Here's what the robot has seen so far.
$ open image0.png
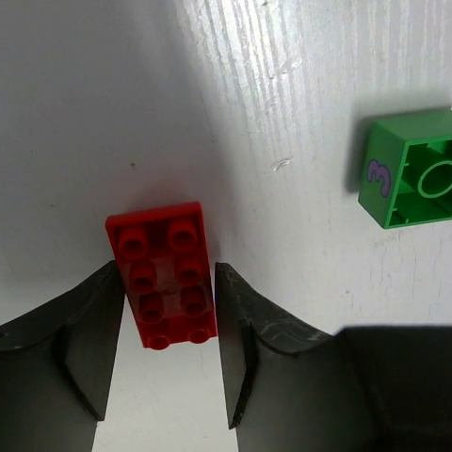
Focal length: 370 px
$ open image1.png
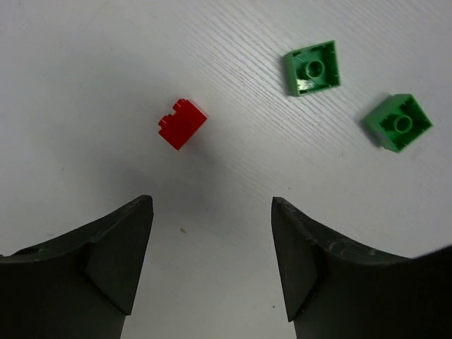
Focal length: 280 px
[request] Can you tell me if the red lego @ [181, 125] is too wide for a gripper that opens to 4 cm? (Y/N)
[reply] N
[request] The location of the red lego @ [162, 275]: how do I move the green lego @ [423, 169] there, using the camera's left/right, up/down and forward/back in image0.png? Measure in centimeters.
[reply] Left 8.3 cm, down 3.5 cm and forward 2.0 cm
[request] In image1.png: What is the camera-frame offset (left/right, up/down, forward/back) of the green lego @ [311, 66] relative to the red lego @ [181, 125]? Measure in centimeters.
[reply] Right 9.5 cm, up 4.4 cm and forward 0.5 cm
